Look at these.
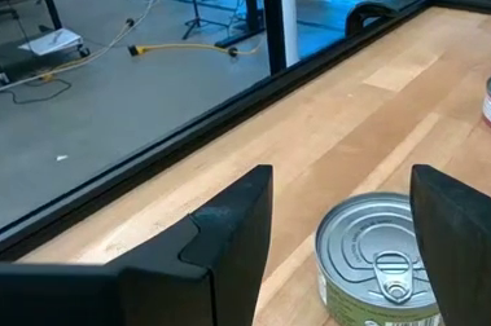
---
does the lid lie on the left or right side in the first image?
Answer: Right.
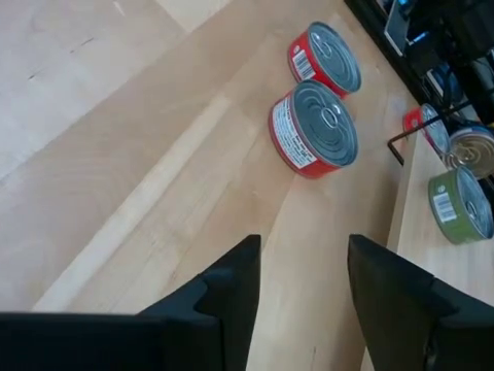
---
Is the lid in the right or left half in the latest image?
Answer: Right.
